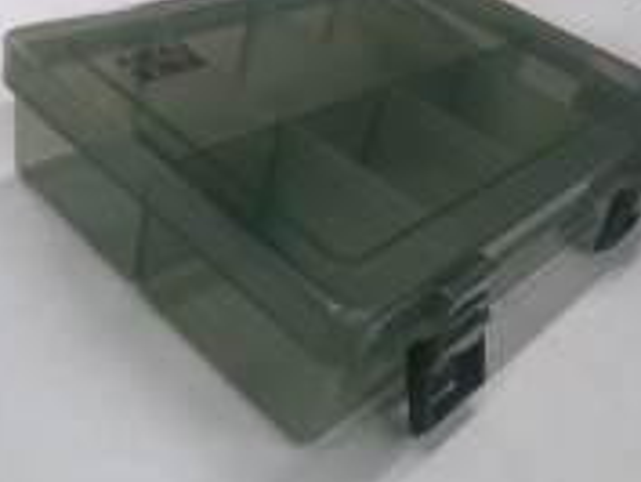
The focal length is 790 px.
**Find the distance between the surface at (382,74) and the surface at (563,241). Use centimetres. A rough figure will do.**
8 cm

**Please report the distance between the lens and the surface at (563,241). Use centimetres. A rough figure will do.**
26 cm

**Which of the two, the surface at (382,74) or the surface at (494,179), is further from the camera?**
the surface at (382,74)

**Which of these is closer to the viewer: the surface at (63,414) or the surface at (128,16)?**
the surface at (63,414)

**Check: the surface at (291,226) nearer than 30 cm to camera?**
yes

